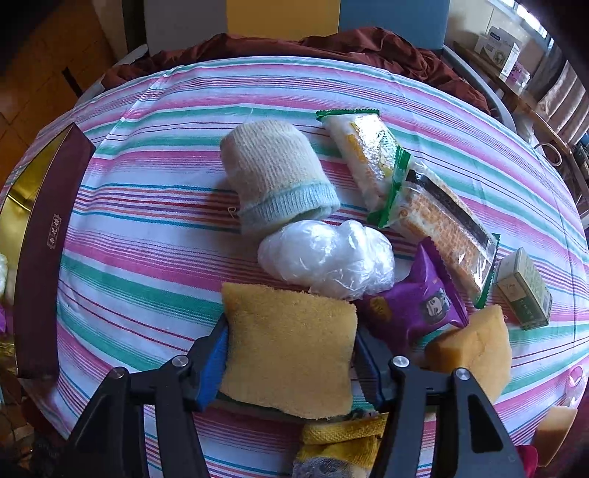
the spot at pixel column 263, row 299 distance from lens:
0.10 m
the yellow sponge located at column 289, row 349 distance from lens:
0.09 m
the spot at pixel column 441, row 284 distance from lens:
0.10 m
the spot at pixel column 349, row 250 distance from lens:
0.10 m
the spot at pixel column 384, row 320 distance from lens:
0.10 m
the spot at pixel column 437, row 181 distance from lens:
0.12 m
